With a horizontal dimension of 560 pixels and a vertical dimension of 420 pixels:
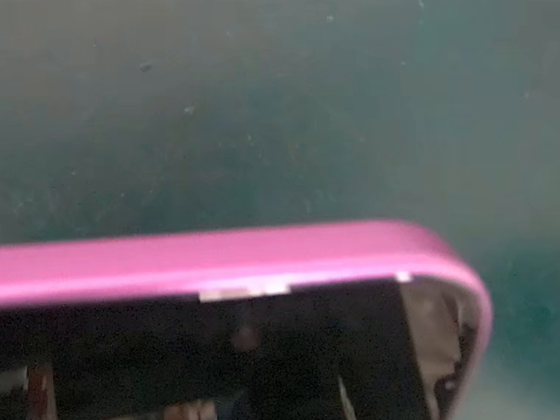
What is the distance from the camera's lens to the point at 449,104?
17.0cm

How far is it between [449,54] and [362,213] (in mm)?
56

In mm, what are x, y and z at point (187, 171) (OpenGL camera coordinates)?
(-27, 10, -138)

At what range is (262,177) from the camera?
14.6 centimetres

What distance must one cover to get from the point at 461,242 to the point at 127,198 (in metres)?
0.102

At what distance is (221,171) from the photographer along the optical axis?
14.2cm

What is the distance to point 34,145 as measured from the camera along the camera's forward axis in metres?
0.122

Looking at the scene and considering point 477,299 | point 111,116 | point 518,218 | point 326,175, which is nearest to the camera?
point 477,299

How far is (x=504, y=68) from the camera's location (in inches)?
6.98

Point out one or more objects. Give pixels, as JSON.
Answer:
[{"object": "pink-edged phone", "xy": [146, 269]}]

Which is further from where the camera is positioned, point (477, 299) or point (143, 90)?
point (143, 90)

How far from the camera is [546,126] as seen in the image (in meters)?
0.182

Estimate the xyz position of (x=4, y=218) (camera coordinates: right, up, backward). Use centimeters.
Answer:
(-7.3, -0.2, -11.9)

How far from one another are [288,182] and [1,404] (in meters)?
0.104

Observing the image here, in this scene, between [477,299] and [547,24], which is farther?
[547,24]

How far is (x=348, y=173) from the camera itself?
15.6 cm

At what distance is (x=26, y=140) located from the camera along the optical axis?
0.121m

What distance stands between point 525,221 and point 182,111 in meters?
0.112
